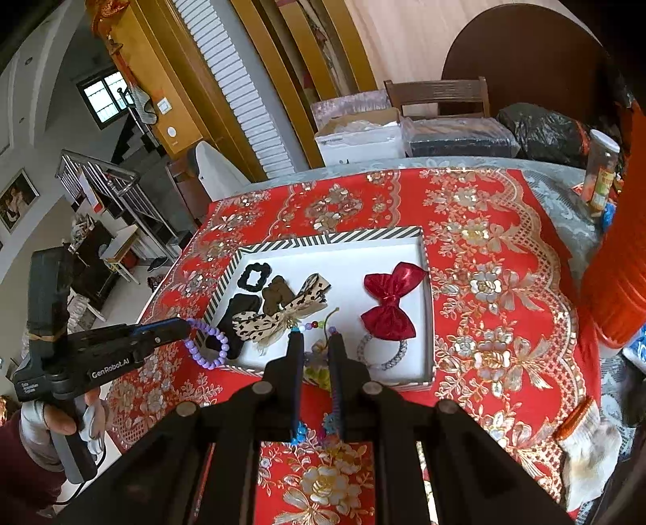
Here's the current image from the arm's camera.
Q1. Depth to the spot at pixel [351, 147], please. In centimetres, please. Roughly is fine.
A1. 64 centimetres

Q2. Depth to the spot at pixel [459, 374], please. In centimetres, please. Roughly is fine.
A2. 22 centimetres

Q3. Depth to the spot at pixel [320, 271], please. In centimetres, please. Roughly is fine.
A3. 39 centimetres

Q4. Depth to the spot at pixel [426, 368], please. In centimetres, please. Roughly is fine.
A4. 24 centimetres

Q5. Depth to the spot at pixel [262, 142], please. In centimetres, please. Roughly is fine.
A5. 113 centimetres

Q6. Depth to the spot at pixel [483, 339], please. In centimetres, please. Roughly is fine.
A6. 23 centimetres

